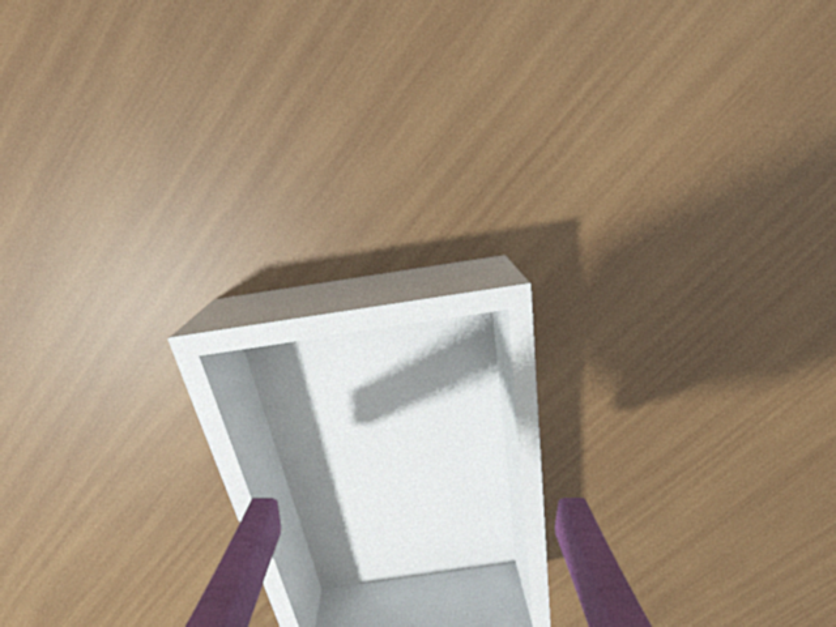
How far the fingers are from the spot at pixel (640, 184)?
The fingertips are 11.4 centimetres from the spot at pixel (640, 184).
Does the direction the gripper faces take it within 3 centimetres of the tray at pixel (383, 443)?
yes
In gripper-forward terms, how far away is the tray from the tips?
Roughly 3.6 centimetres ahead of the tips.
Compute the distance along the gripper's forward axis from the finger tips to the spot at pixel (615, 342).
4.2 centimetres.
